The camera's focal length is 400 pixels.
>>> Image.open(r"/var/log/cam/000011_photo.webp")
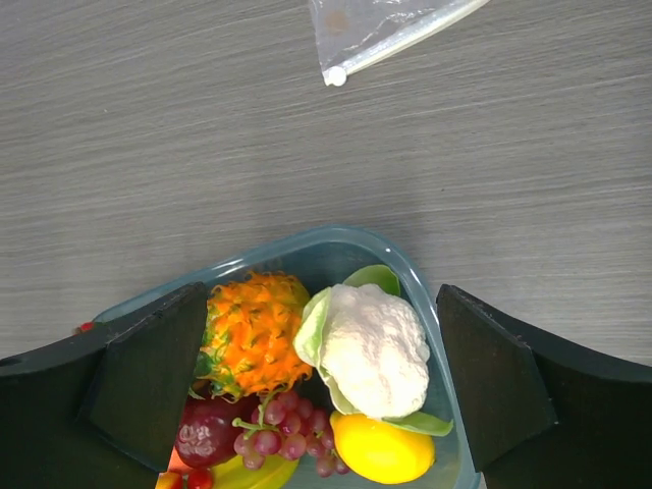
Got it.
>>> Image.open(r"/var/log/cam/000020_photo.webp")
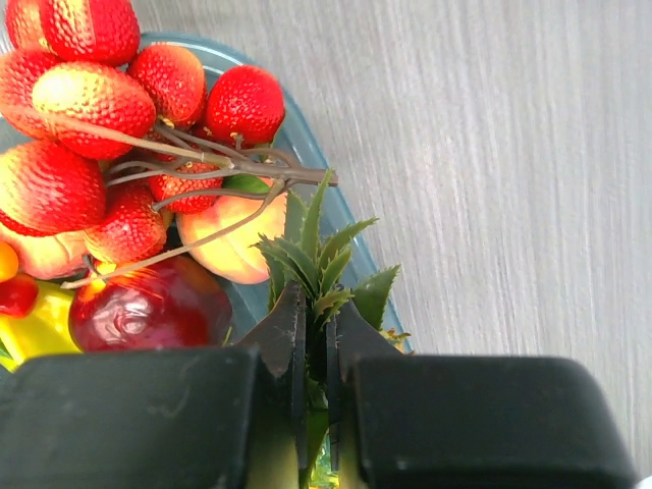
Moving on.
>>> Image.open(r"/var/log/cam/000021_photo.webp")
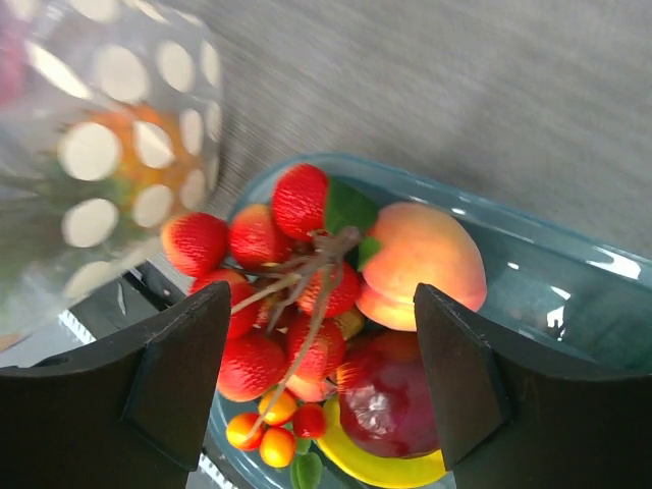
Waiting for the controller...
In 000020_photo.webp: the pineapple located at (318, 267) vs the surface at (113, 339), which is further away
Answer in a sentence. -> Given the pineapple located at (318, 267) and the surface at (113, 339), the farther one from the lens is the surface at (113, 339).
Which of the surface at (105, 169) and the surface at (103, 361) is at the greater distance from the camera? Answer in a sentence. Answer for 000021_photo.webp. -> Out of the surface at (105, 169) and the surface at (103, 361), the one further from the camera is the surface at (105, 169).
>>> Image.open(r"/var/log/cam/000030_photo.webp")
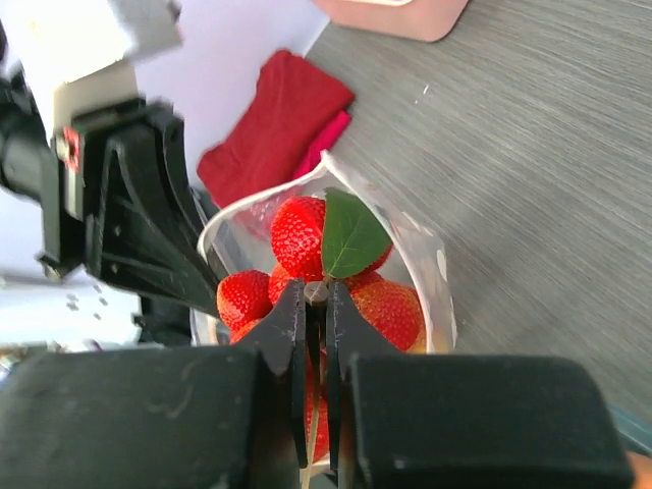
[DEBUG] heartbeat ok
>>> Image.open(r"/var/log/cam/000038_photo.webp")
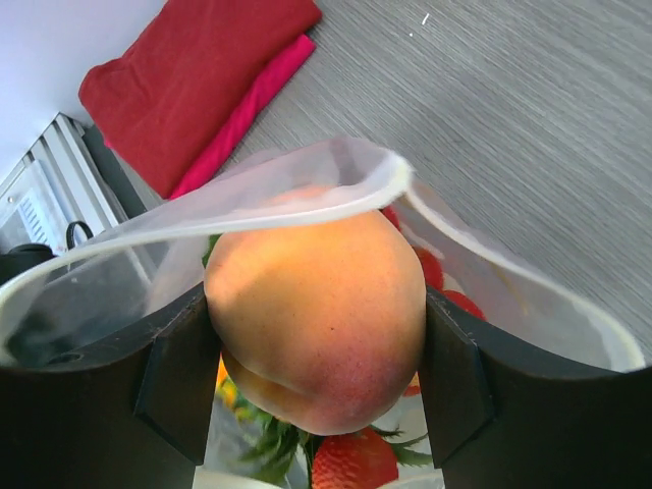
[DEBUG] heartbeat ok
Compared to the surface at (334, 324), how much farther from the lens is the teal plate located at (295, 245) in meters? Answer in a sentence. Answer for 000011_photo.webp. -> Relative to the surface at (334, 324), the teal plate located at (295, 245) is further back by 0.045 m.
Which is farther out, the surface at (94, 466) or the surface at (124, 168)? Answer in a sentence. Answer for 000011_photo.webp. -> Ranking the surface at (94, 466) and the surface at (124, 168) by depth, the farther comes out as the surface at (124, 168).
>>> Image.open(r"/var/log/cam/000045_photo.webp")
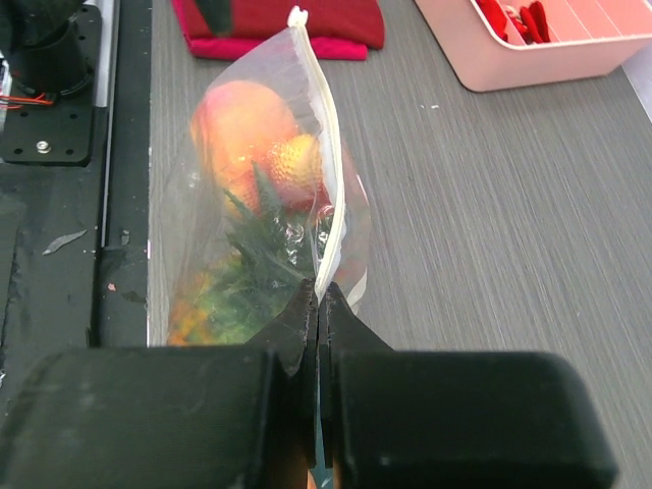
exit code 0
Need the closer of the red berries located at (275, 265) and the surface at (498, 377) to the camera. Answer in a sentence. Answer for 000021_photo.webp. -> Between the red berries located at (275, 265) and the surface at (498, 377), the one that comes first in depth is the surface at (498, 377).
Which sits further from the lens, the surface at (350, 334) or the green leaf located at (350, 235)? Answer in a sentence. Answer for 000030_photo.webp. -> Between the green leaf located at (350, 235) and the surface at (350, 334), the greater distance from the camera belongs to the green leaf located at (350, 235).
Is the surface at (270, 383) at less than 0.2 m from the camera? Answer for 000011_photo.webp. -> no
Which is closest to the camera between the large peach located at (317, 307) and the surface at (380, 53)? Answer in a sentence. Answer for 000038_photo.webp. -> Out of the large peach located at (317, 307) and the surface at (380, 53), closest to the camera is the large peach located at (317, 307).
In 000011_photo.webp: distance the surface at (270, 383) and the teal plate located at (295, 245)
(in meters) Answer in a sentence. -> The 3D distance between the surface at (270, 383) and the teal plate located at (295, 245) comes to 0.112 m.
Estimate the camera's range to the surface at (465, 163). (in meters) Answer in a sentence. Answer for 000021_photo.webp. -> From the lens, the surface at (465, 163) is about 0.255 m away.
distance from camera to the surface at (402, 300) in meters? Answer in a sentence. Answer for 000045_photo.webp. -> The camera sees the surface at (402, 300) at a depth of 0.392 m.
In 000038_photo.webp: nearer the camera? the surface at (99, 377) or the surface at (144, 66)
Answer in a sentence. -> Of the surface at (144, 66) and the surface at (99, 377), the one nearer the lens is the surface at (99, 377).
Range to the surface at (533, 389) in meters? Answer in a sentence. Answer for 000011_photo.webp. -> The z-distance from the camera to the surface at (533, 389) is 0.079 m.
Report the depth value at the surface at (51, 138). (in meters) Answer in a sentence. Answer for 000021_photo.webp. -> Along the camera's viewing axis, the surface at (51, 138) is 0.186 m out.
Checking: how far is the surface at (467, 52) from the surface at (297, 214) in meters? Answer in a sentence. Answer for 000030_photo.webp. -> The 3D distance between the surface at (467, 52) and the surface at (297, 214) comes to 0.393 m.
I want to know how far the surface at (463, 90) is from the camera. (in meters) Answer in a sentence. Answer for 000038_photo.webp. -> From where the picture was taken, the surface at (463, 90) is about 0.326 m away.
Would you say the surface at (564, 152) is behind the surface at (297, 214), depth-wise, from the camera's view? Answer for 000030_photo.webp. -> yes
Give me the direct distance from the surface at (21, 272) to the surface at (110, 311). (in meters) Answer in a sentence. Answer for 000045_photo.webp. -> Measured in 3D, the distance from the surface at (21, 272) to the surface at (110, 311) is 0.074 m.
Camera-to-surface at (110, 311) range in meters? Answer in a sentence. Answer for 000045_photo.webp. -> Along the camera's viewing axis, the surface at (110, 311) is 0.340 m out.
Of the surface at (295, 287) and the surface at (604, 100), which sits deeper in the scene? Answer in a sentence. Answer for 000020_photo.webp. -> Of the surface at (295, 287) and the surface at (604, 100), the one with the larger depth is the surface at (604, 100).
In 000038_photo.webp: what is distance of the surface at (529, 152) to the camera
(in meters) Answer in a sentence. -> The depth of the surface at (529, 152) is 0.298 m.
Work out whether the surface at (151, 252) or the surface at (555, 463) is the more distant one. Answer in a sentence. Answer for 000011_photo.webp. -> In terms of distance to the camera, between the surface at (151, 252) and the surface at (555, 463) the larger belongs to the surface at (151, 252).
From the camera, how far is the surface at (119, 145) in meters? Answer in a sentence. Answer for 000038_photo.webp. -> The distance between the camera and the surface at (119, 145) comes out to 0.438 m.
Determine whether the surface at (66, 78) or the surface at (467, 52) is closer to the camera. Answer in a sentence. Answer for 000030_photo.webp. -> In the depth comparison of the surface at (66, 78) and the surface at (467, 52), the closer one is the surface at (66, 78).
